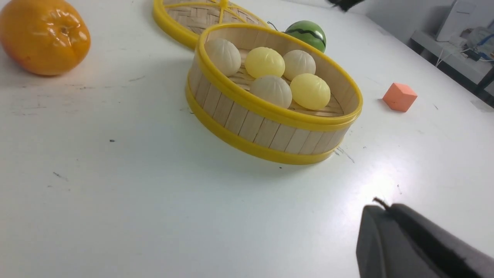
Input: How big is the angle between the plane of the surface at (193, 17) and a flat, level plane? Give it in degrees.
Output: Roughly 14°
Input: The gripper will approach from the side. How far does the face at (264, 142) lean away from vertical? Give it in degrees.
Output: Roughly 1°
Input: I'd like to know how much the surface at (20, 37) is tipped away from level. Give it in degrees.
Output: Roughly 74°
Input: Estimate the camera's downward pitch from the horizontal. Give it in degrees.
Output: Roughly 36°
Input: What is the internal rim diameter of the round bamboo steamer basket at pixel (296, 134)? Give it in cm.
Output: Roughly 21.0 centimeters
